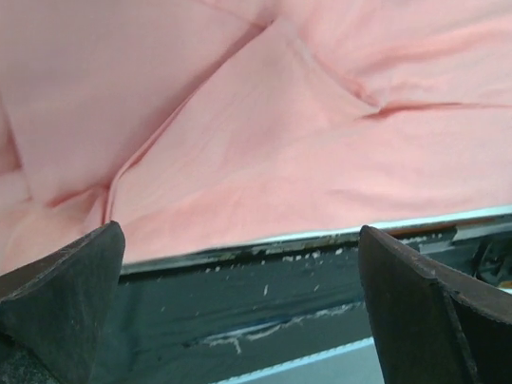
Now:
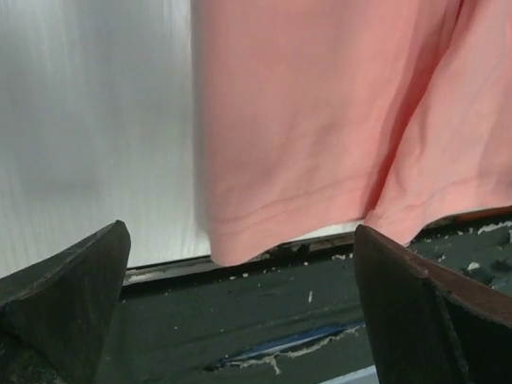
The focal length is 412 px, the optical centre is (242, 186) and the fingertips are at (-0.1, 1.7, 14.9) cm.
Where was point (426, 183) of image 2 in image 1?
[351, 216]
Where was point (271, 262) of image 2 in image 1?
[236, 261]
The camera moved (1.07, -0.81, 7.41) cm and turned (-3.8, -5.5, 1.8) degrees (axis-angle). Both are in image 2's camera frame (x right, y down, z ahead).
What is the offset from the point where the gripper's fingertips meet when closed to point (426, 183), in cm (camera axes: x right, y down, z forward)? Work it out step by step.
In image 1: (351, 216)
Lens distortion: small
Without the rotation = (351, 216) rotated by (3.8, 5.5, -1.8) degrees = (395, 185)
Parallax in x = 395 - 426 = -31 px
Pixels from centre = 395 - 242 = 153 px
Depth = (focal length × move right - pixels from centre × move ahead) / parallax = (412 × 1.07 - 153 × 7.41) / (-31) = (440.84 - 1133.73) / (-31) = -692.89 / (-31) = 22.4 cm
Right of the camera = (x - centre x) × depth / focal length = (426 - 242) × 22.4 / 412 = 10.0 cm
Down from the camera = (y - centre y) × depth / focal length = (183 - 186) × 22.4 / 412 = -0.2 cm
Offset = (right, down, depth) - fingertips = (10.0, -0.2, 22.4) - (-0.1, 1.7, 14.9) = (10.1, -1.9, 7.5) cm
If I closed now, would that point be between the fingertips? no
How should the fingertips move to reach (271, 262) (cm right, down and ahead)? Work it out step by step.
In image 1: (236, 261)
Lens distortion: small
Without the rotation = (236, 261) rotated by (3.8, 5.5, -1.8) degrees = (277, 233)
Parallax in y = 233 - 262 = -29 px
Pixels from centre = 233 - 186 = 47 px
Depth = (focal length × move down - pixels from centre × move ahead) / parallax = (412 × (-0.81) - 47 × 7.41) / (-29) = (-333.72 - 348.27) / (-29) = -681.99 / (-29) = 23.5 cm
Right of the camera = (x - centre x) × depth / focal length = (271 - 242) × 23.5 / 412 = 1.7 cm
Down from the camera = (y - centre y) × depth / focal length = (262 - 186) × 23.5 / 412 = 4.3 cm
Offset = (right, down, depth) - fingertips = (1.7, 4.3, 23.5) - (-0.1, 1.7, 14.9) = (1.8, 2.6, 8.6) cm
If I closed now, would that point be between the fingertips? no
